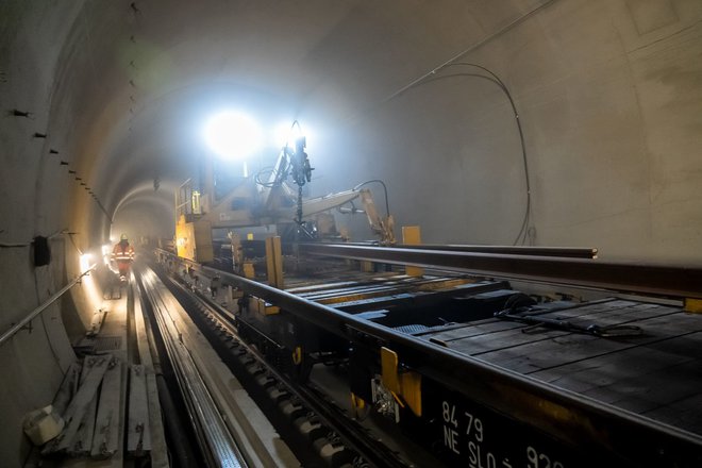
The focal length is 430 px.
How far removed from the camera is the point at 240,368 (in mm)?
5891

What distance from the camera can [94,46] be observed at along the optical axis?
474 centimetres

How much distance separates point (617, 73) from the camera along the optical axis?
4793 mm

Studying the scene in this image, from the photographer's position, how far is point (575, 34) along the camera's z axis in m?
4.97

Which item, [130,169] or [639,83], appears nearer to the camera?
[639,83]

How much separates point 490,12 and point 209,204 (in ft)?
21.3

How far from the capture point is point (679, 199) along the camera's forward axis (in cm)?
435

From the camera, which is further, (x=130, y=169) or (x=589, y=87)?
(x=130, y=169)

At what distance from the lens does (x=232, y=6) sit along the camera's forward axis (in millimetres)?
6344

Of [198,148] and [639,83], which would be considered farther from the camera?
[198,148]

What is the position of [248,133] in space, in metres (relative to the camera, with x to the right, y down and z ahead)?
(-2.63, -2.58, 11.04)

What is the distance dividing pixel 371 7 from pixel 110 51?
369cm

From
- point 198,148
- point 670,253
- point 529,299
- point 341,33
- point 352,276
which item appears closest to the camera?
point 529,299

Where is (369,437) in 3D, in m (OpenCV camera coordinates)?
(0.15, 1.68, 3.55)

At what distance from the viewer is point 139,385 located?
15.6ft

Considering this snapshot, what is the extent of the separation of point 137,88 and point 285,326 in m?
5.14

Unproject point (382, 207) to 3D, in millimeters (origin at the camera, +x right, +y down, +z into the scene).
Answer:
(689, -572, 9445)

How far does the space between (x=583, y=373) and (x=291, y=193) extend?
696cm

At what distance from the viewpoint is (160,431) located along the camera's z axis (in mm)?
3715

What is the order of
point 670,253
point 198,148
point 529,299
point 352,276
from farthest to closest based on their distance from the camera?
1. point 198,148
2. point 352,276
3. point 670,253
4. point 529,299

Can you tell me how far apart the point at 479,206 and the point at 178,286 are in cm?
1221

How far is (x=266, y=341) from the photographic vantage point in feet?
17.7

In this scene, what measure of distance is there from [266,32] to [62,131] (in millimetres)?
3886
